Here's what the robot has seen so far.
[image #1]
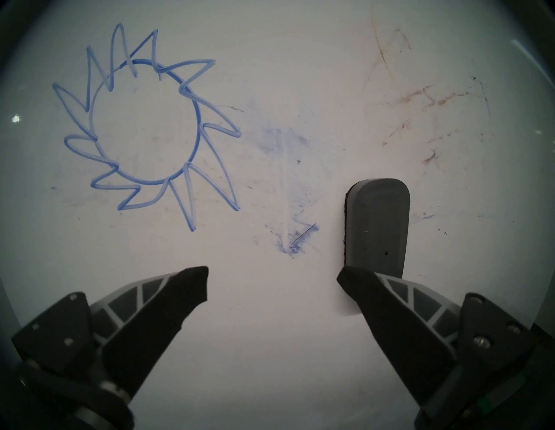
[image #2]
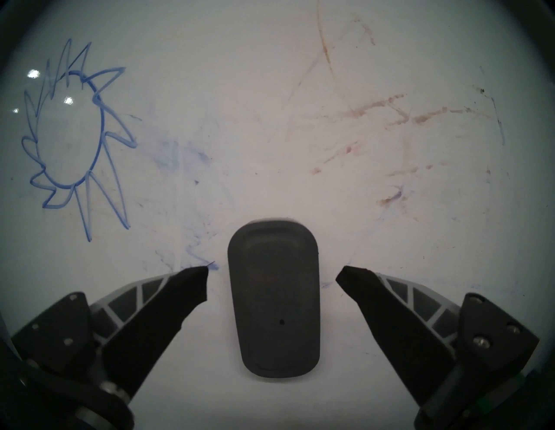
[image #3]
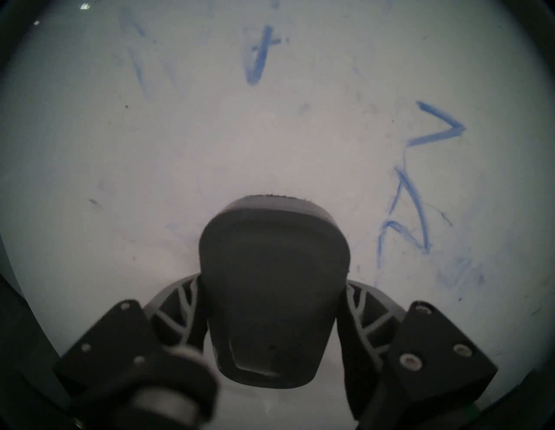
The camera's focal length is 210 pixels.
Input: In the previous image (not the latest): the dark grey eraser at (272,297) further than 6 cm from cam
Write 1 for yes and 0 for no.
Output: 1
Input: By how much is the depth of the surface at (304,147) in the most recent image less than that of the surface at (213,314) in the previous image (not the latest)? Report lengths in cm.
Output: 8 cm
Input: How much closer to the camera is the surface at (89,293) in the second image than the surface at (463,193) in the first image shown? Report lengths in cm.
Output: 5 cm
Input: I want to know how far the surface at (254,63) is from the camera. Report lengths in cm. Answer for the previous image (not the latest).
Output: 13 cm
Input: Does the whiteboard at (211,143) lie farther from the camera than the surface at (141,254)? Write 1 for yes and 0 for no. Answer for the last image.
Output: 0
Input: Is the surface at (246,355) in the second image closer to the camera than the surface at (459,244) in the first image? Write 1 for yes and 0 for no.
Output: 1
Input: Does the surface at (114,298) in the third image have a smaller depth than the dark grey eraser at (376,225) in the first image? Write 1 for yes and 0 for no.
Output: 1
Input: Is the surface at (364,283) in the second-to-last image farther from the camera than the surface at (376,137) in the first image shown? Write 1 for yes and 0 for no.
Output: 0
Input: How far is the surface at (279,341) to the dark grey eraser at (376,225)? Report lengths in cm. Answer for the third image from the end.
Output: 17 cm
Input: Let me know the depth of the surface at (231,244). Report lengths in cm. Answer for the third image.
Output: 8 cm
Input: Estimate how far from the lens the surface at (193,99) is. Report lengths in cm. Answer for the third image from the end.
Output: 16 cm
